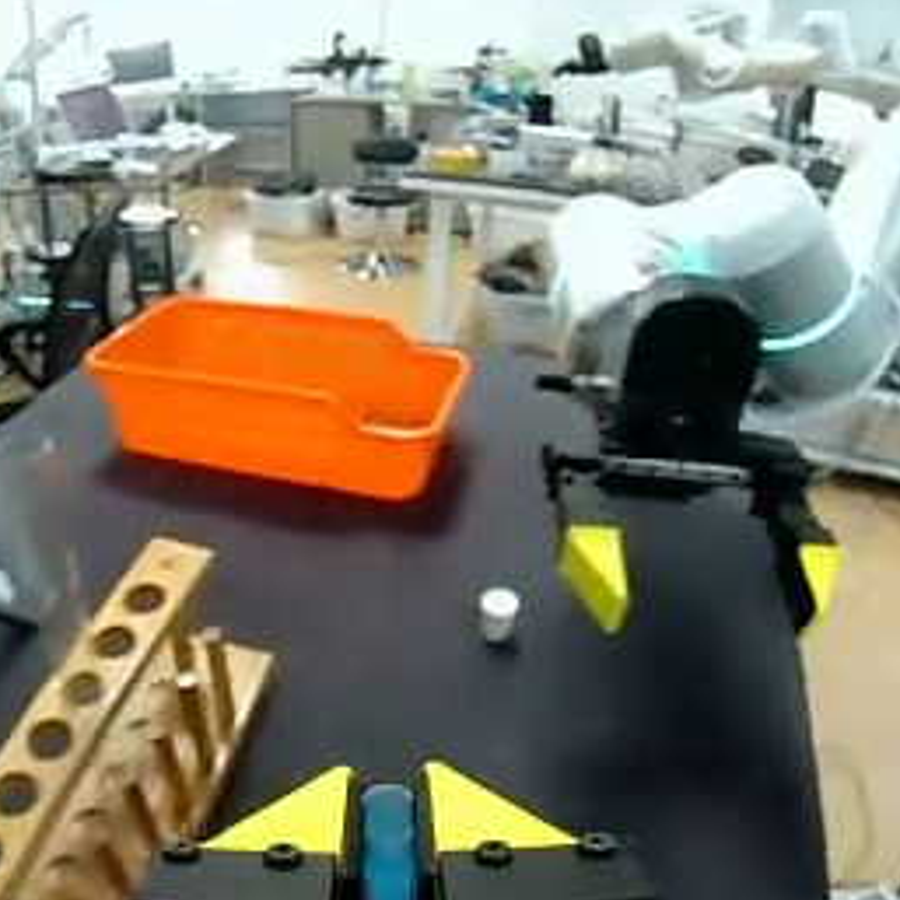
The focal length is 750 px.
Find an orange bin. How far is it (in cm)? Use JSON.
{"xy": [232, 386], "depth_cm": 52.8}
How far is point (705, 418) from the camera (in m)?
0.34
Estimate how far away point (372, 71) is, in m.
4.08
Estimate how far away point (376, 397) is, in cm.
65.8
